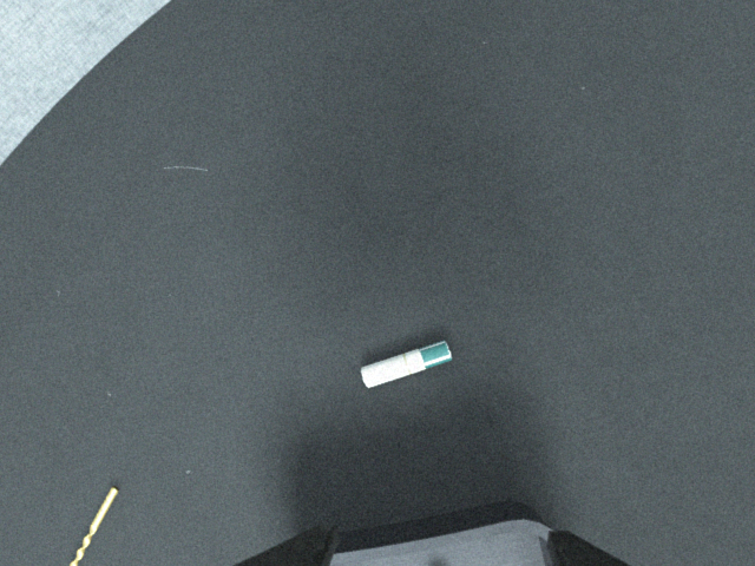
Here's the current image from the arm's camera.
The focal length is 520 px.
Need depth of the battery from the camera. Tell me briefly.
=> Roughly 0.249 m.
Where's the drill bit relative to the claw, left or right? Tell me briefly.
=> Left.
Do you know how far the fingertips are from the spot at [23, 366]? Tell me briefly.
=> 0.311 m away.
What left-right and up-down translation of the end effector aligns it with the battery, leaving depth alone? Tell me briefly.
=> Approximately 0.019 m left and 0.030 m up.
